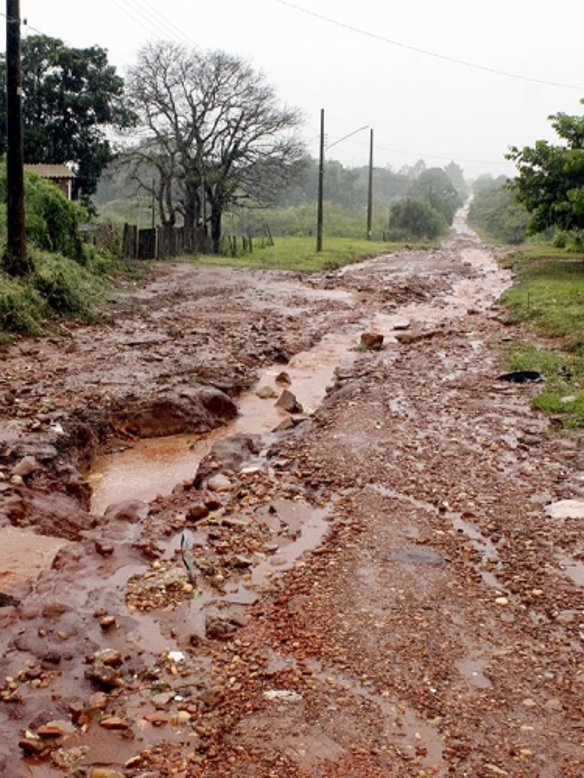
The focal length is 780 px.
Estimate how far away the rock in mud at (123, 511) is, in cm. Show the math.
Opposite edges: (105, 511), (148, 511)
Real span ≈ 30.9 cm
Span in the image = 148 - 105 = 43 px
Distance from the camera = focal length * real span / span in the image = 780 * 30.9 / 43 = 560.5 cm
